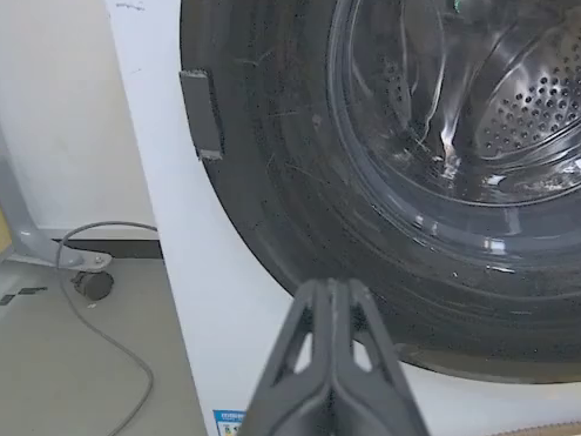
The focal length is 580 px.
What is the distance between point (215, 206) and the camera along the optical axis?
476 millimetres

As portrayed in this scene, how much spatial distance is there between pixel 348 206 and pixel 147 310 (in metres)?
0.687

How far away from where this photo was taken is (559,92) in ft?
1.418

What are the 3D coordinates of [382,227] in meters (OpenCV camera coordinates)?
(0.074, 0.008, 0.459)

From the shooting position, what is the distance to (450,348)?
45.9 cm

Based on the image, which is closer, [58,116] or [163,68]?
[163,68]

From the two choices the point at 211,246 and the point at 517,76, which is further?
the point at 211,246

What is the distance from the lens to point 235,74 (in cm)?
39.8

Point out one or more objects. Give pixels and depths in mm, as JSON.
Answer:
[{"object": "white washing machine", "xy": [149, 159], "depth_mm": 465}]

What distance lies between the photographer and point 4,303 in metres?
1.116

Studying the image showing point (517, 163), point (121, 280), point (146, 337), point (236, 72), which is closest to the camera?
point (236, 72)

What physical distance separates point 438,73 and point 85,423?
678 mm

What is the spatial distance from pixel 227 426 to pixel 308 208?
0.974 feet

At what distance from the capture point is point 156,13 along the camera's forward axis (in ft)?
1.362

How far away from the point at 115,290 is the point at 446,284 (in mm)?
812

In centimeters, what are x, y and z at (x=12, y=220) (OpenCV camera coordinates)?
(-52.5, 0.7, 113.4)

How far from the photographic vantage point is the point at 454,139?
461mm

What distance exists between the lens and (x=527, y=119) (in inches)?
17.55
